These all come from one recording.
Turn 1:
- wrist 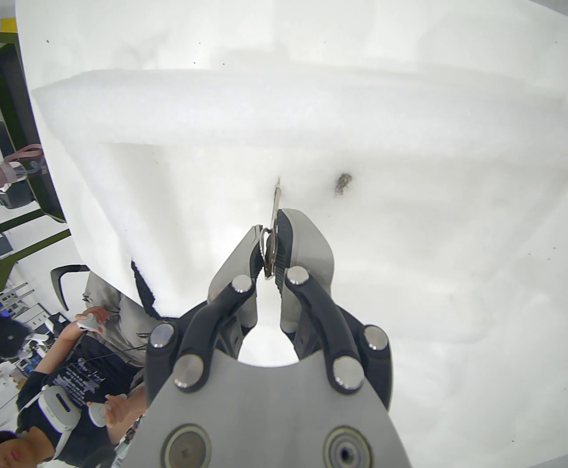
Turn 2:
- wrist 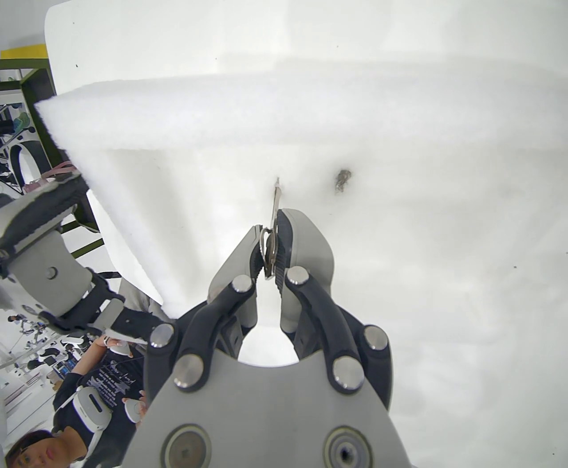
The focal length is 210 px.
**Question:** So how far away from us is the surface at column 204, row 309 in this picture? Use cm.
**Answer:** Maybe 8 cm.

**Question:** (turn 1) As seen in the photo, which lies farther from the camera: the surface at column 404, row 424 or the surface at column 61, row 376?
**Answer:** The surface at column 61, row 376, I'd say.

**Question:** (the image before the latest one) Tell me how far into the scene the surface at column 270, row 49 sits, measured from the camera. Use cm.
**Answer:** The camera is 16 cm from the surface at column 270, row 49.

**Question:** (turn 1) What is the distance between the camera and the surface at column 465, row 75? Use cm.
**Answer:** That's 12 cm.

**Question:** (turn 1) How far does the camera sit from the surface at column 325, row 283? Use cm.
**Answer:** Close to 9 cm.

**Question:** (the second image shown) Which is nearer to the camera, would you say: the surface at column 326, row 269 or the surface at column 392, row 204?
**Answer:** The surface at column 326, row 269 is nearer.

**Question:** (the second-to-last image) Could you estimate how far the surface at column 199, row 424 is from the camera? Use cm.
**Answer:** The depth is 5 cm.

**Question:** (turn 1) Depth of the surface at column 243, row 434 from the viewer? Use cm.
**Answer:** Roughly 5 cm.

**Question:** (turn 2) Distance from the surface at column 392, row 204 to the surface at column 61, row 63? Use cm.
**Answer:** Just about 53 cm.

